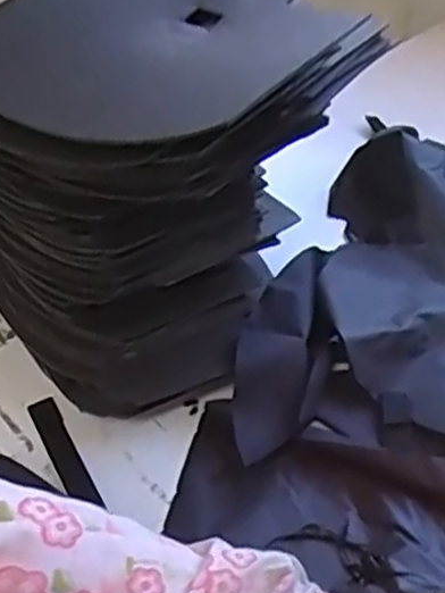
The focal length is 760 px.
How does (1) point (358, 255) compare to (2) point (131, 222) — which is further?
(1) point (358, 255)

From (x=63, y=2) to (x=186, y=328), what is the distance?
0.265m

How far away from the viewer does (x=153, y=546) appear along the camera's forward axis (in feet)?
1.165

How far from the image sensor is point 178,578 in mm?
343

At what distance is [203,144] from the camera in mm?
446

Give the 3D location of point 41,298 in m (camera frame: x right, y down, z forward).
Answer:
(-0.148, 0.001, 0.620)

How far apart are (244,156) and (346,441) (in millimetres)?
219

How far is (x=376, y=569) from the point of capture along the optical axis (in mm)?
498

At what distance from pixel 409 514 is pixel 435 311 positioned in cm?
16.8

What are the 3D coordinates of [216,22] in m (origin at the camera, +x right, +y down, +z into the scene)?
(-0.004, -0.187, 0.522)

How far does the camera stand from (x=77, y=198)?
19.80 inches

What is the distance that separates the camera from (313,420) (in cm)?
58.2

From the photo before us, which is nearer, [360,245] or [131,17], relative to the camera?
[131,17]

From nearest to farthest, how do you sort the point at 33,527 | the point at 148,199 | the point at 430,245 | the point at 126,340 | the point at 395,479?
1. the point at 33,527
2. the point at 148,199
3. the point at 395,479
4. the point at 126,340
5. the point at 430,245

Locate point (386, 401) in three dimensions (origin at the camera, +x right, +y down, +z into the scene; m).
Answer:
(0.124, 0.080, 0.584)

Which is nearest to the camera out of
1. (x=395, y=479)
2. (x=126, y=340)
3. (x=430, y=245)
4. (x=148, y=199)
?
(x=148, y=199)

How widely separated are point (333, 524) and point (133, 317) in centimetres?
21.2

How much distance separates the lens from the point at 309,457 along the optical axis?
558 millimetres

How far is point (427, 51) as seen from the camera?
919mm

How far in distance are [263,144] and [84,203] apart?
124mm

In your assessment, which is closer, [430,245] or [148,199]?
[148,199]

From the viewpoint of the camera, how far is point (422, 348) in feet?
1.966

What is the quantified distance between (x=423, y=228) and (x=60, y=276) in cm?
32.4
